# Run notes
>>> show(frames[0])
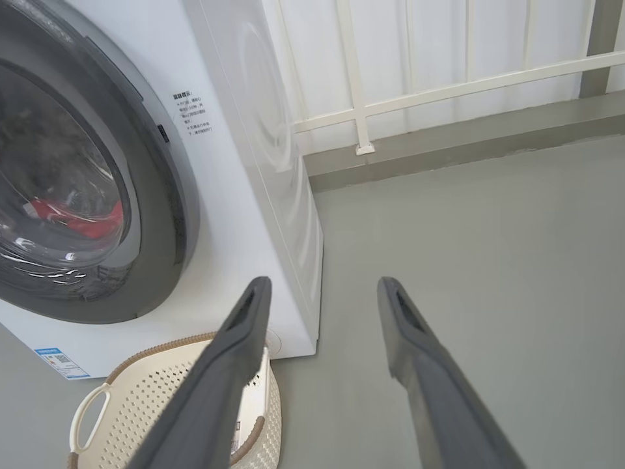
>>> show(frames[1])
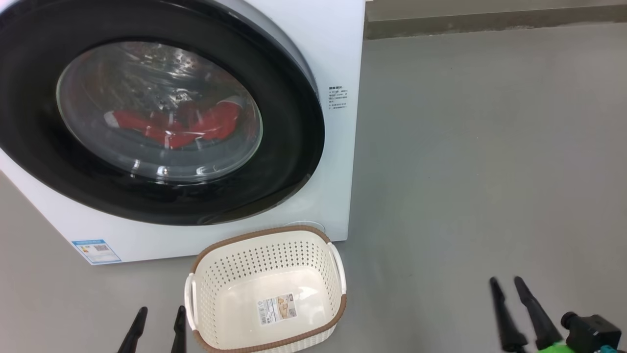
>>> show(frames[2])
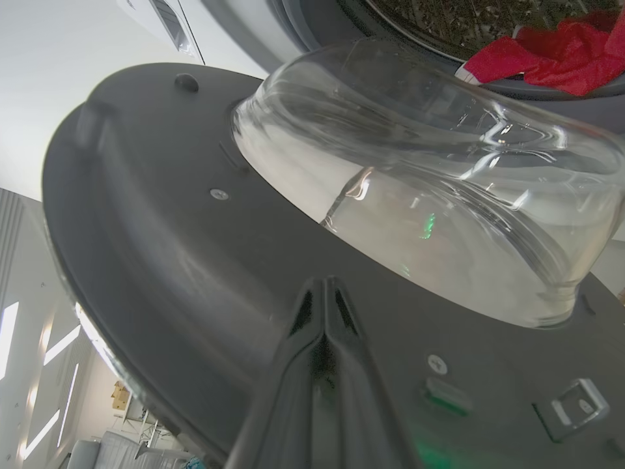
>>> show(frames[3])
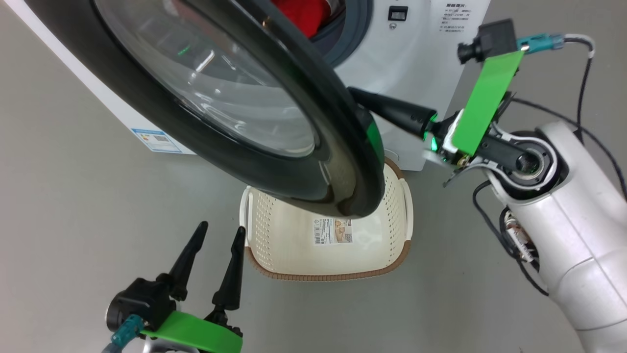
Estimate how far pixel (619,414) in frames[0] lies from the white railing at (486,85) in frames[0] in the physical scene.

About 110.8cm.

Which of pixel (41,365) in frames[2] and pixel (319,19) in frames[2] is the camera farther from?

Pixel (41,365) in frames[2] is the more distant one.

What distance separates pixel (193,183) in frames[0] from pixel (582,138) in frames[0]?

My estimate is 127.2cm.

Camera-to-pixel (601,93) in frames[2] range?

I'd say 29.3cm.

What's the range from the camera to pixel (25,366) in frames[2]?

Roughly 261.3cm.

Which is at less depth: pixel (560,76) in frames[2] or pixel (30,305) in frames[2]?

Pixel (560,76) in frames[2], it seems.

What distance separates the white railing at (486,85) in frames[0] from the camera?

Roughly 116.3cm from the viewpoint.

